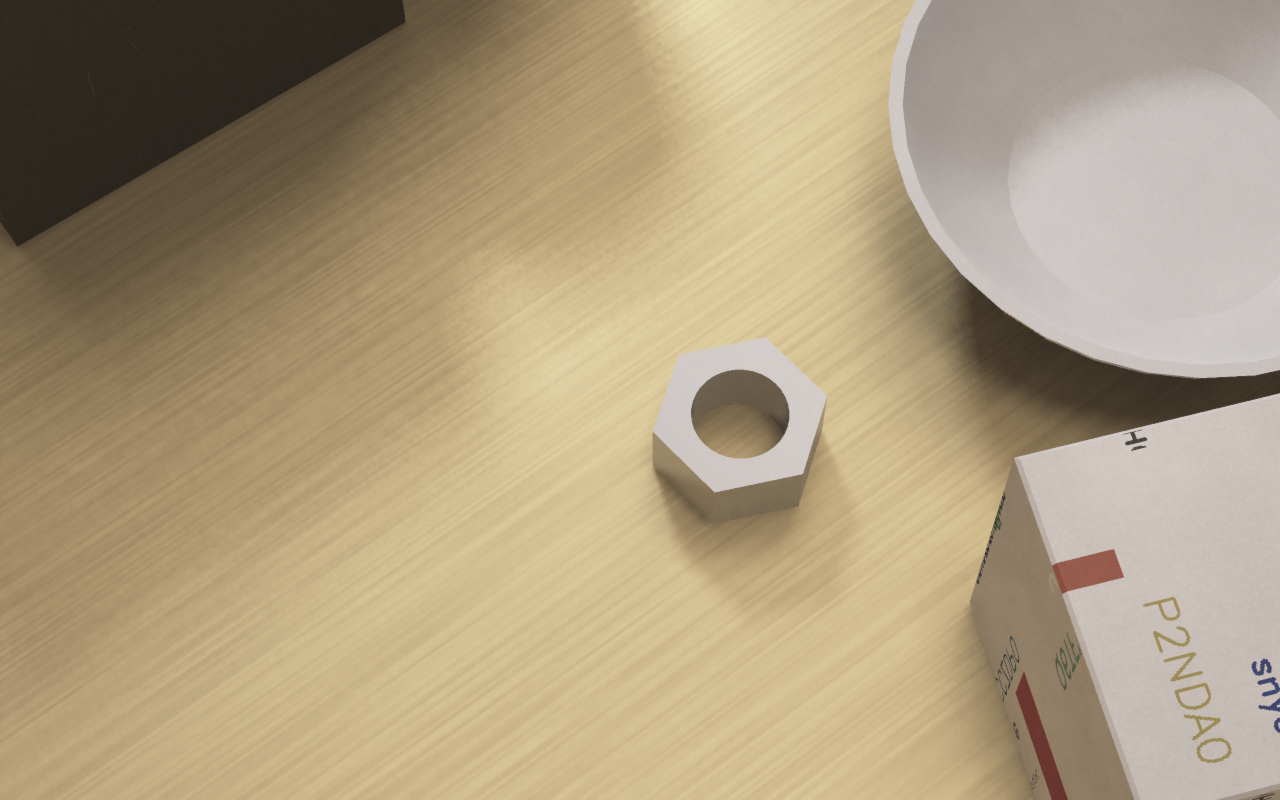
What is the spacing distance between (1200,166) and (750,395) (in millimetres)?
116

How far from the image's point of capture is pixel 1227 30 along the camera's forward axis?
1.951ft

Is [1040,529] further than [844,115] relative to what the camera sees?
No

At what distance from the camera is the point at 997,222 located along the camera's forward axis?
576mm

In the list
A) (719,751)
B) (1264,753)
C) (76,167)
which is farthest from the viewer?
(76,167)

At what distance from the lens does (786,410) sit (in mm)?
551

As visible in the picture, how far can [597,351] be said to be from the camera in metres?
0.571

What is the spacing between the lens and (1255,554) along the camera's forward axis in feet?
1.545

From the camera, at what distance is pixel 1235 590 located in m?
0.468

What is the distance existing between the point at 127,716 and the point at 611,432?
0.116 m

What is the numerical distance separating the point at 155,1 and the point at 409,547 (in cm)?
12.4

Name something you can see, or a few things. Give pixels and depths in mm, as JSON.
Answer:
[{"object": "nut", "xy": [747, 385], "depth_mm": 557}]

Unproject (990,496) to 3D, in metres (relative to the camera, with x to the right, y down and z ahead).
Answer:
(0.074, 0.020, 0.556)

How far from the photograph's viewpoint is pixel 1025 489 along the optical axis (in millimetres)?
477

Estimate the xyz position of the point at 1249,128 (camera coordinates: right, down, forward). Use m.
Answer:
(0.136, -0.061, 0.590)

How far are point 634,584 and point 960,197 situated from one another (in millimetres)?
110

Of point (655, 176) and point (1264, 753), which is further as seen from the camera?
point (655, 176)

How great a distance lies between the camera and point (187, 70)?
0.568 metres
